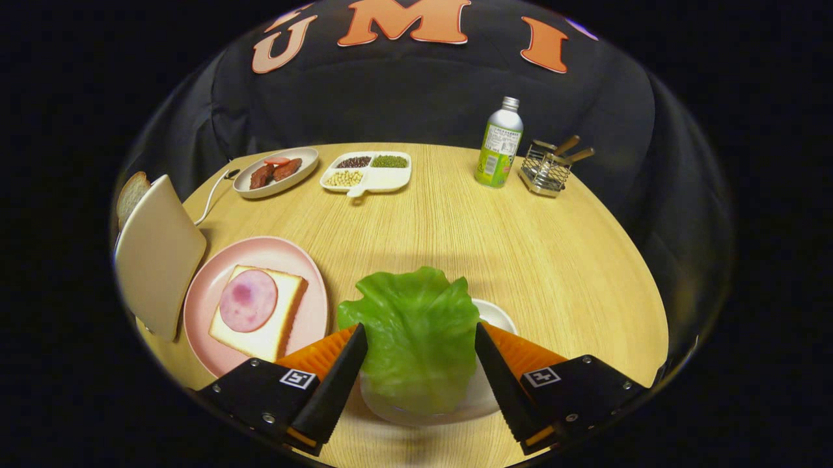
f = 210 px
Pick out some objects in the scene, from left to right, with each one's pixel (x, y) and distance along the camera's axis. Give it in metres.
1. brown sausage: [262, 175]; 0.324 m
2. white bread slice: [268, 342]; 0.135 m
3. brown sausage: [280, 173]; 0.355 m
4. white plate: [310, 156]; 0.417 m
5. white divided tray: [373, 180]; 0.354 m
6. green white bottle: [504, 129]; 0.295 m
7. metal wire basket: [545, 173]; 0.363 m

